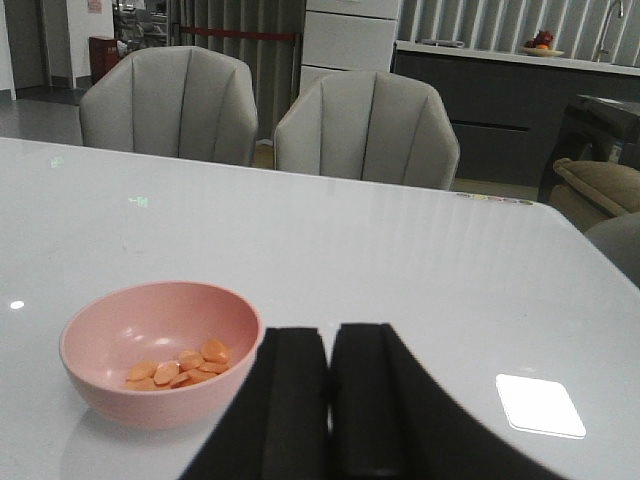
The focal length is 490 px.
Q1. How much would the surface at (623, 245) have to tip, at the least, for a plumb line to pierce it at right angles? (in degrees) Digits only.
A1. 53

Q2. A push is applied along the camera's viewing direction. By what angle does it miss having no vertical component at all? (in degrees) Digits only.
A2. 24

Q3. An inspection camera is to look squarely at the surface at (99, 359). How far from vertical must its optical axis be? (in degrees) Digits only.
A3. 58

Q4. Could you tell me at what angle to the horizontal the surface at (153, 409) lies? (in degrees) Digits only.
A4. 74

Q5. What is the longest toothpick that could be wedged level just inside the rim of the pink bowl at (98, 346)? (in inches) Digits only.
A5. 5

